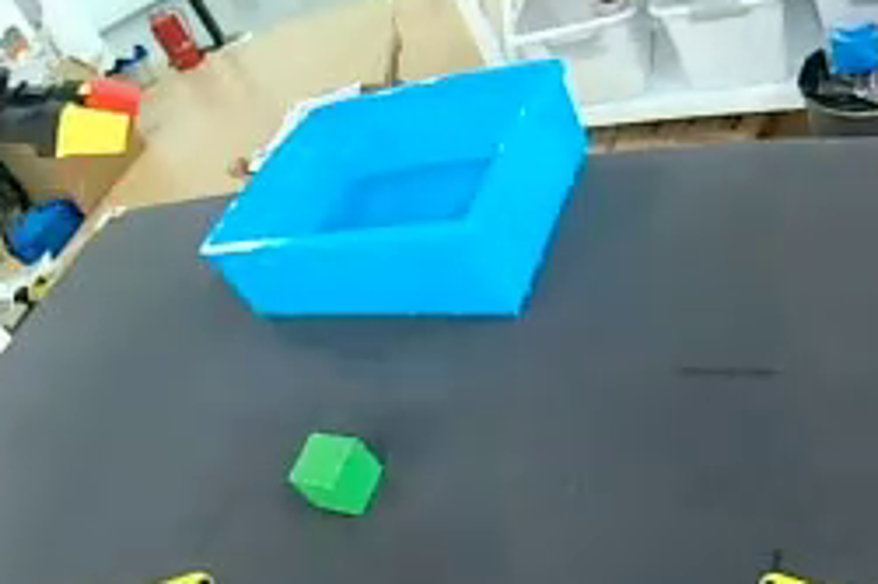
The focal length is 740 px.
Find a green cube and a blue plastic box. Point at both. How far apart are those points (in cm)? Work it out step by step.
Green cube: pixel (337, 466), depth ~ 35.2 cm
Blue plastic box: pixel (400, 194), depth ~ 55.5 cm
Difference in the image plane ~ 17.1 cm
Depth difference = 55.5 - 35.2 = 20.3 cm
Total distance = sqrt(difference in the image plane**2 + depth difference**2) = sqrt(17.1**2 + 20.3**2) = 26.5 cm
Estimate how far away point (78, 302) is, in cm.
67.8
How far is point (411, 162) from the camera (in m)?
0.567
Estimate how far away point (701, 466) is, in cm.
31.0
